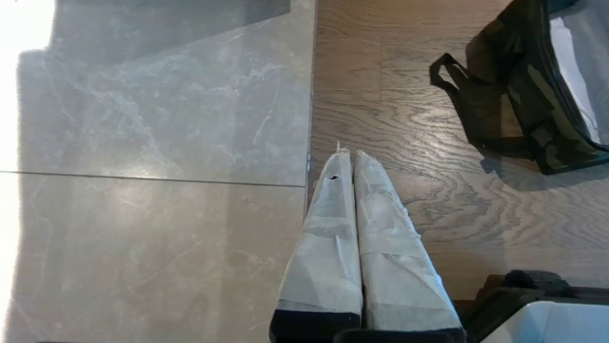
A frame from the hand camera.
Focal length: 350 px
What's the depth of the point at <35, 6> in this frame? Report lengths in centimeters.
69.6 centimeters
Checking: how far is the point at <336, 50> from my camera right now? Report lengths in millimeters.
648 millimeters
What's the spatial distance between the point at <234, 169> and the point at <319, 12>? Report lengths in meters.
0.337 meters
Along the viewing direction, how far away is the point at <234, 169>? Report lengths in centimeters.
62.6 centimeters
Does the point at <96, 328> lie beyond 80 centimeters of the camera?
no
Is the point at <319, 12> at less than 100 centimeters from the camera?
yes
